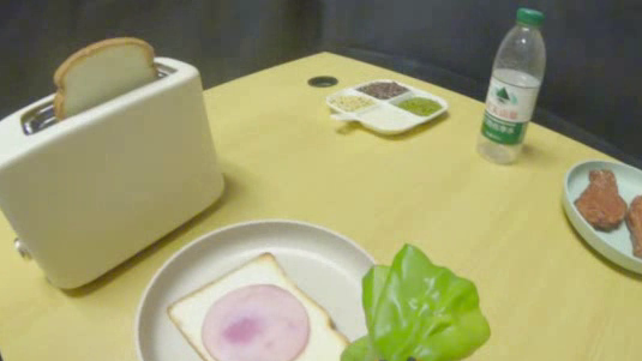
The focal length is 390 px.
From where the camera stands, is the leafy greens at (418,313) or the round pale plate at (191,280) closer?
leafy greens
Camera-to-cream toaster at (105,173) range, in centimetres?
29.8
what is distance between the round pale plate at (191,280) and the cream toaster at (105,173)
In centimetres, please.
13.0
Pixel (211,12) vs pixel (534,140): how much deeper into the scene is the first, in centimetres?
31.3
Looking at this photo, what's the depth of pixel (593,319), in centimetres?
27.8
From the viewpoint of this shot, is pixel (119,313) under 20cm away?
No.
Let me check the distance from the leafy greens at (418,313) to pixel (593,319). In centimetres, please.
25.2
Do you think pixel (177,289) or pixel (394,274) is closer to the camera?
pixel (394,274)
